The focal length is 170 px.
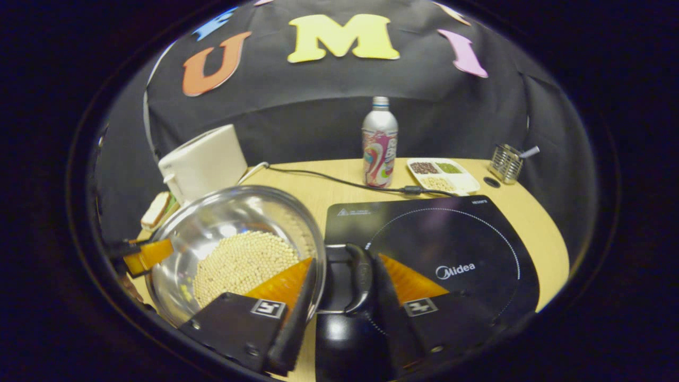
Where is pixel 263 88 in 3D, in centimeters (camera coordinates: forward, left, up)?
(41.5, 26.0, 40.5)

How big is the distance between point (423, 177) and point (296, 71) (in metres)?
0.53

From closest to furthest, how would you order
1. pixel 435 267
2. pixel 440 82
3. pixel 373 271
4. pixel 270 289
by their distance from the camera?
1. pixel 270 289
2. pixel 373 271
3. pixel 435 267
4. pixel 440 82

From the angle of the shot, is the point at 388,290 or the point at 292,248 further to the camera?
the point at 292,248

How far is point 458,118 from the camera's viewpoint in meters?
0.47

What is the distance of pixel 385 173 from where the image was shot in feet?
1.08

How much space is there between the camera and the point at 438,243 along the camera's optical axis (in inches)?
6.69

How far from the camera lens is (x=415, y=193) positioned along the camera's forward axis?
1.013ft

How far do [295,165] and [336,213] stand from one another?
0.30 m

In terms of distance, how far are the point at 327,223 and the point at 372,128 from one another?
200 millimetres

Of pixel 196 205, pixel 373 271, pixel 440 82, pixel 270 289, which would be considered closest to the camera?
pixel 270 289

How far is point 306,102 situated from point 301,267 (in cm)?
53.8

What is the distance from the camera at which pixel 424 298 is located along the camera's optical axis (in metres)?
0.07

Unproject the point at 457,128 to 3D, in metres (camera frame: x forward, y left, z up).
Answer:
(0.496, -0.445, 0.294)

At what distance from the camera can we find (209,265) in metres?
0.18

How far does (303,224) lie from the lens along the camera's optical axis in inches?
7.76

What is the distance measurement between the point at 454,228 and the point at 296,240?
209 millimetres

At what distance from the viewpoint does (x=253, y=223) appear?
243mm

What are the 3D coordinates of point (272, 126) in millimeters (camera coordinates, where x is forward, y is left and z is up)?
(507, 239, 271)

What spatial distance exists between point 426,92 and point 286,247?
636mm

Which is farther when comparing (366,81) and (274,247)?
(366,81)

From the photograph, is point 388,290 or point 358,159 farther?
point 358,159

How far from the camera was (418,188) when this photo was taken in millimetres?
304
